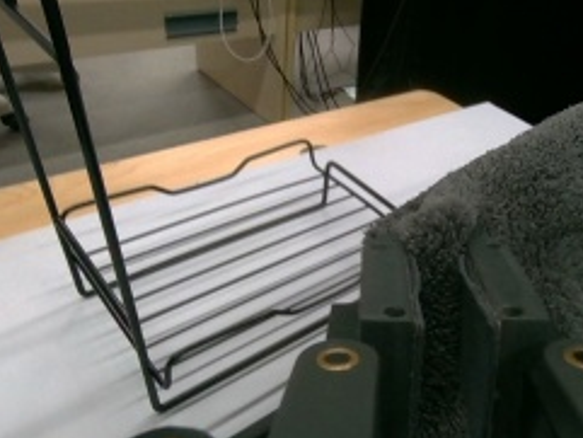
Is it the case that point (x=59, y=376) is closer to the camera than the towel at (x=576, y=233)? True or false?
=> false
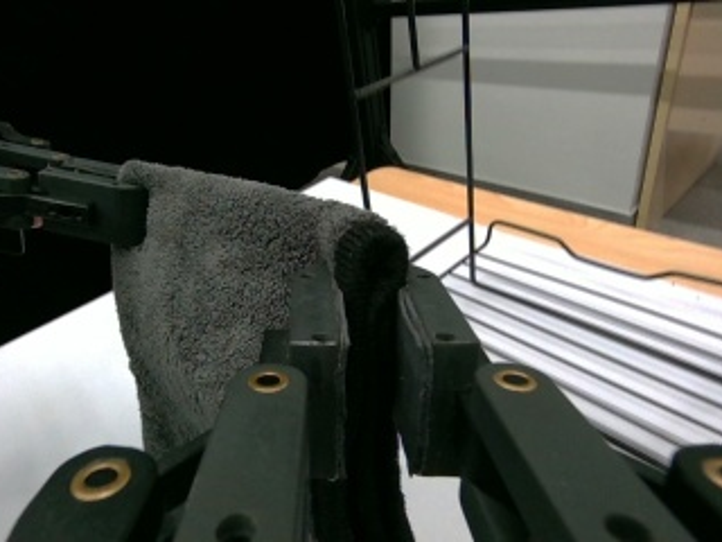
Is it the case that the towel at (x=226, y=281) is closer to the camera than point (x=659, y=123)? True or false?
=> true
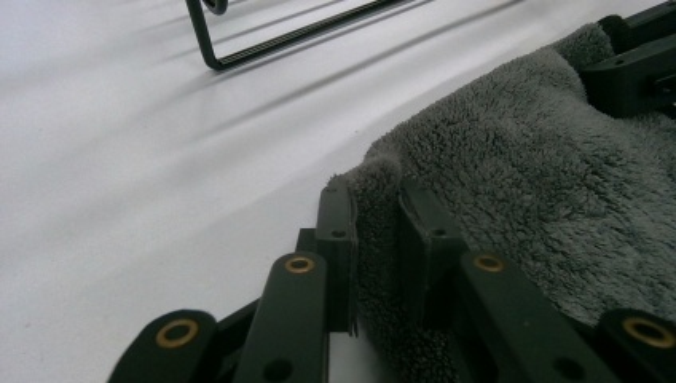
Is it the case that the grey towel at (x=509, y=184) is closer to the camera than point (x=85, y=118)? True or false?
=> true
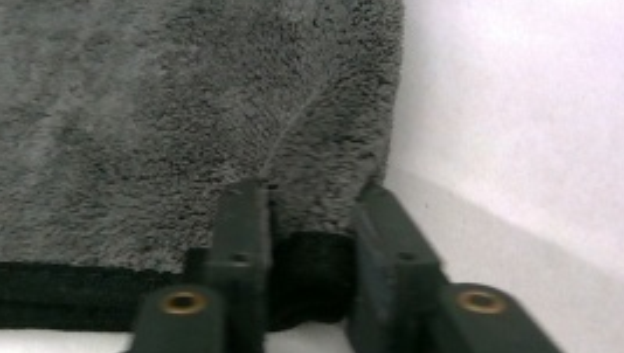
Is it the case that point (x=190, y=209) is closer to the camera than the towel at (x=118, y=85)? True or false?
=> true
